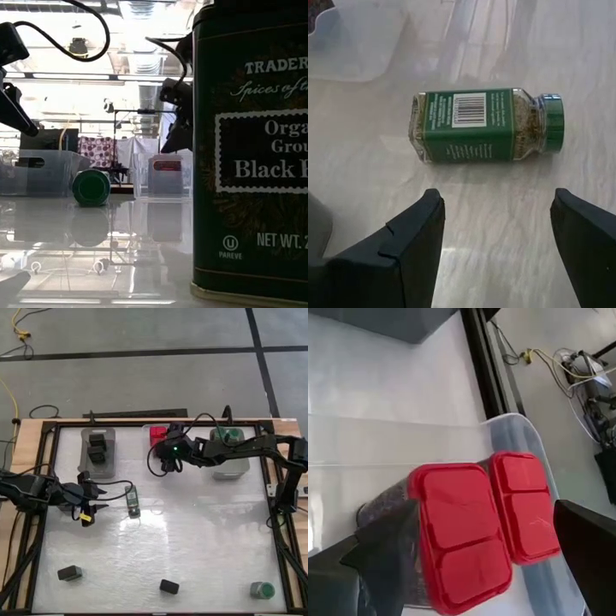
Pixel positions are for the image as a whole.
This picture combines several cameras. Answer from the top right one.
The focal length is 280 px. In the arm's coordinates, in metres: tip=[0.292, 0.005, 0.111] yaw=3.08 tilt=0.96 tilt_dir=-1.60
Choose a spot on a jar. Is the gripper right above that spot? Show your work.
Jar: pixel (486, 125)
Spot straight below the gripper: (493, 264)
Error right in the image ~ -0.002 m
Error up in the image ~ 0.078 m
Image right, in the arm's axes = (cos(yaw), sin(yaw)) = (cos(3.08), sin(3.08)) = (-0.998, 0.062)
Image up, in the arm's axes = (-sin(yaw), cos(yaw)) = (-0.062, -0.998)
Move = error right * image right + error up * image up = -0.002 * (-0.998, 0.062) + 0.078 * (-0.062, -0.998) = (-0.003, -0.078) m
Target = tip + move = (0.292, 0.005) + (-0.003, -0.078) = (0.289, -0.073) m
Length of the move = sqrt((-0.003)**2 + (-0.078)**2) = 0.078 m
Lined up (within 0.02 m)? 0.078 >= 0.02, so no
